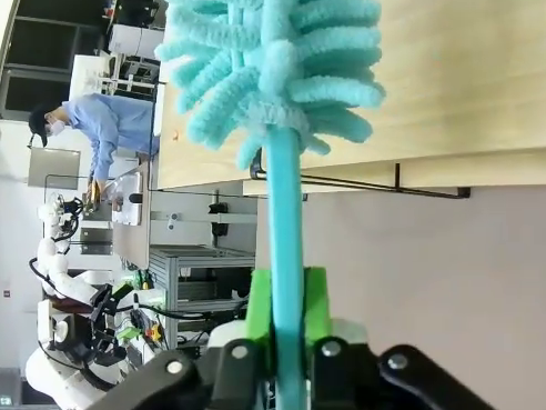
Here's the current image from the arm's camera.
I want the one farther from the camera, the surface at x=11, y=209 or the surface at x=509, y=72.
The surface at x=11, y=209

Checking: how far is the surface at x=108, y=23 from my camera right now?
5.74 m

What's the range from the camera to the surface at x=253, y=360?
0.10 m

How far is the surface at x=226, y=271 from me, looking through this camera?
2.76 m

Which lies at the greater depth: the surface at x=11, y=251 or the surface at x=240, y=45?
The surface at x=11, y=251

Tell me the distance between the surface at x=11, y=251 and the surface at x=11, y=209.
0.67 m

